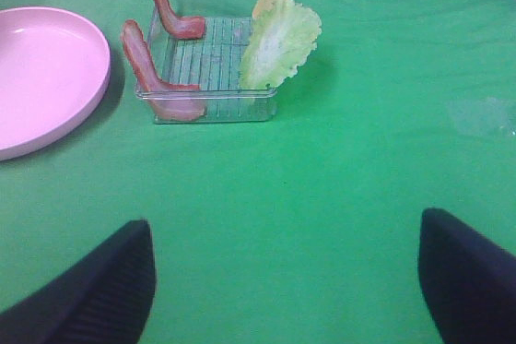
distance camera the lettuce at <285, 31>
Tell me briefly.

Somewhere near 17.7 in.

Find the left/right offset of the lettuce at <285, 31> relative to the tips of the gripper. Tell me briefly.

Probably 0.5 in right.

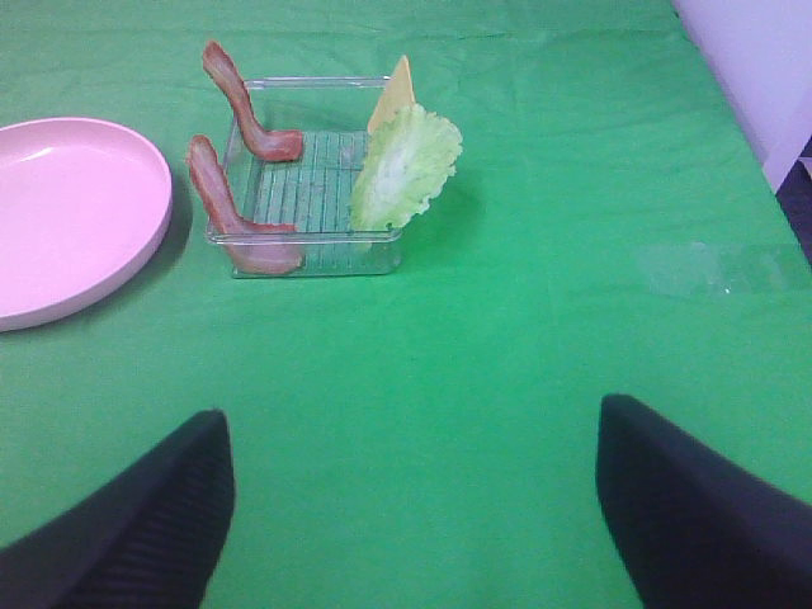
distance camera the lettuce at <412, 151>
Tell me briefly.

Somewhere near 17.7 in.

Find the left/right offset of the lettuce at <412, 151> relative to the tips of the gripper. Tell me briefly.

Probably 0.5 in right.

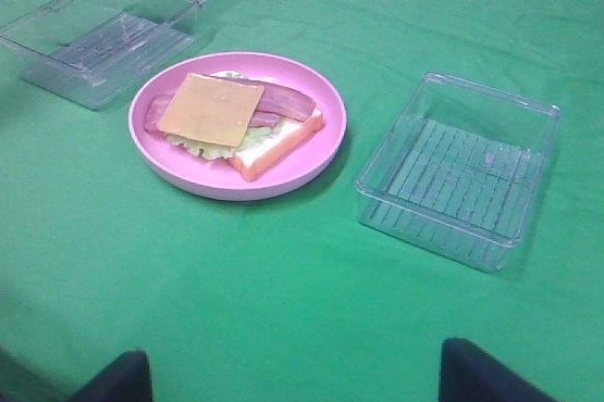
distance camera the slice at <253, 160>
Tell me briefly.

Somewhere near 18.9 in.

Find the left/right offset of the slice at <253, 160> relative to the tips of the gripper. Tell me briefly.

Probably 0.9 in left.

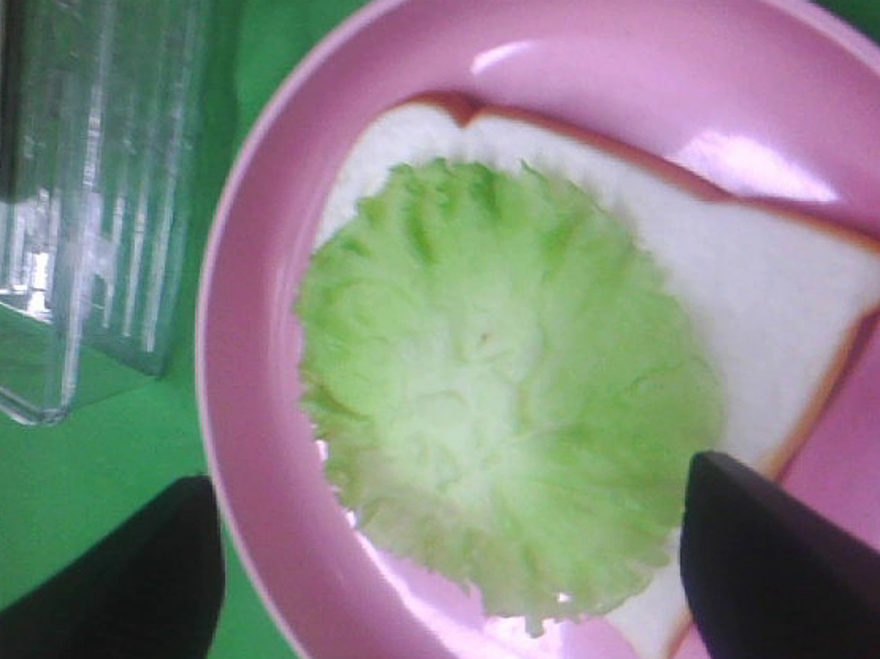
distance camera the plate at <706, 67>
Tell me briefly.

Somewhere near 6.8 in.

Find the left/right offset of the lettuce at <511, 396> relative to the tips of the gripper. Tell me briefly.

Probably 0.8 in right.

